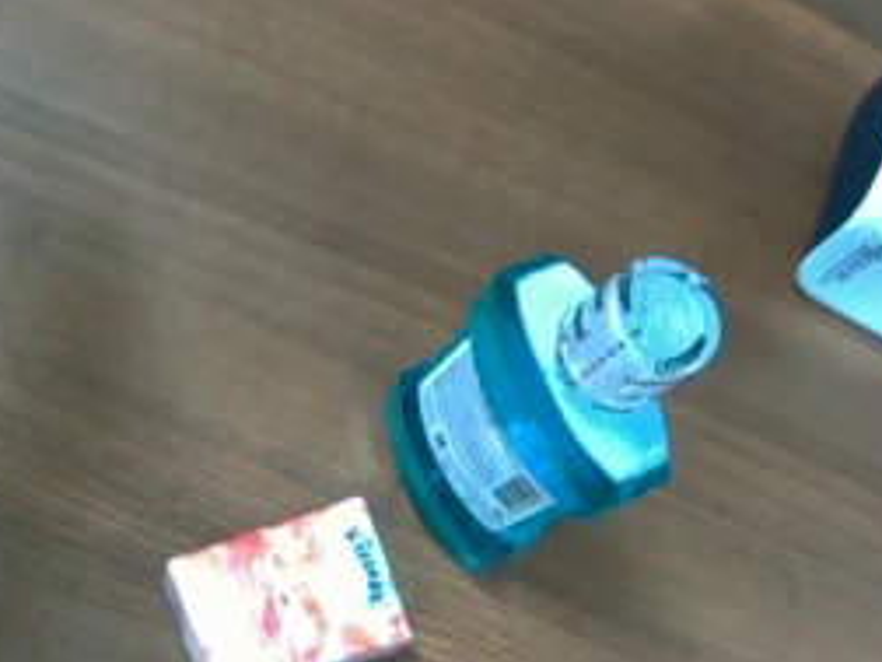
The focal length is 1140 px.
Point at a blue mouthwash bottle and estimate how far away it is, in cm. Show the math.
Pixel: (526, 411)
Edges: (505, 275), (613, 506)
Apparent span = sqrt((613 - 505)^2 + (506 - 275)^2) = 255 px
Actual span ≈ 7.2 cm
Depth = focal length * actual span / apparent span = 1140 * 7.2 / 255 = 32.2 cm
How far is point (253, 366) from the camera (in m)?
0.433
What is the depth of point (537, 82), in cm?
50.8
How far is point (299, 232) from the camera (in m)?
0.455
